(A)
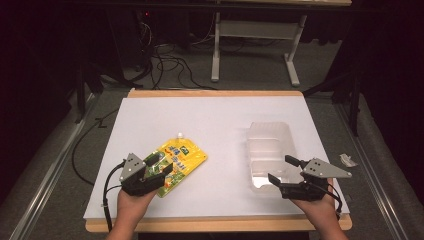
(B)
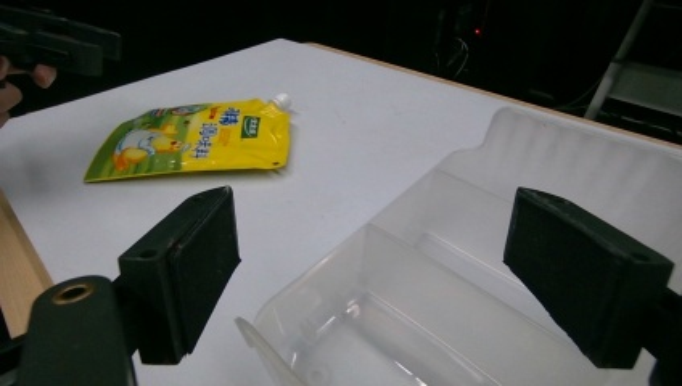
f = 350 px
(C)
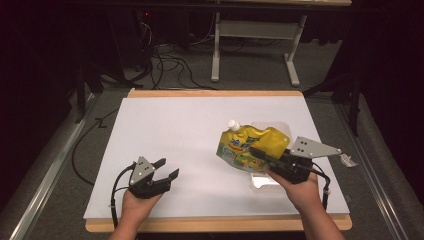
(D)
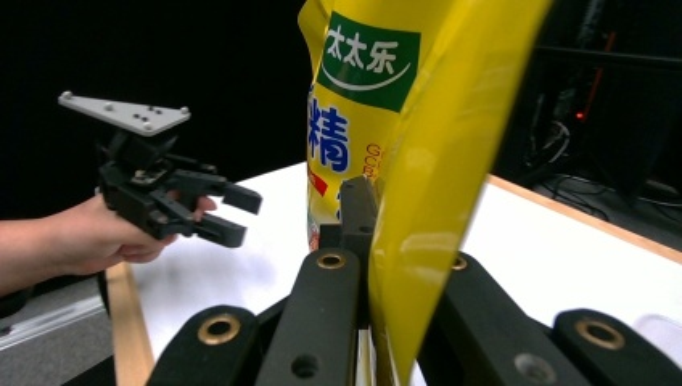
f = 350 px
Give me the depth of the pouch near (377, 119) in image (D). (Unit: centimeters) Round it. 13
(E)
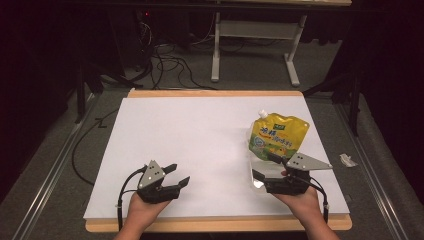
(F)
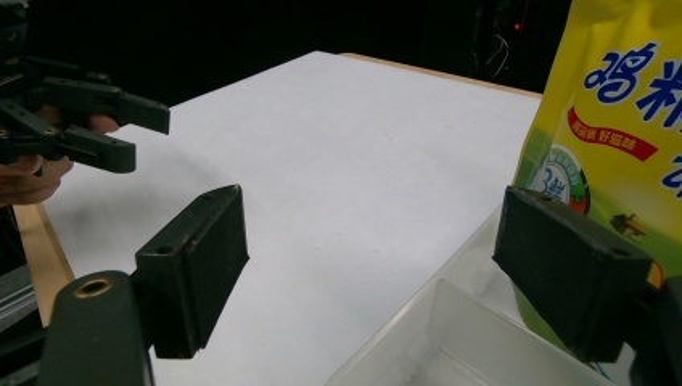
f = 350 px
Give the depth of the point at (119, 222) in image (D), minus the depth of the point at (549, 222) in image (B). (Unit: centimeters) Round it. 22
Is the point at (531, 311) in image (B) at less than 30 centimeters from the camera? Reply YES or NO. YES.
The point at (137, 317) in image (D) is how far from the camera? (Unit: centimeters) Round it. 36
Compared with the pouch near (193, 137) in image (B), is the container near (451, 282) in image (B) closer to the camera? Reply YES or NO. YES.
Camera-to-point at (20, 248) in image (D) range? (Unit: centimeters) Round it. 30
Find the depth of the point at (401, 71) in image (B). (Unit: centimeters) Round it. 55
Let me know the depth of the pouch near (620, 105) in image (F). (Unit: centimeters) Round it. 13
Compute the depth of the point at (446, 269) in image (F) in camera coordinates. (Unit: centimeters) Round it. 18
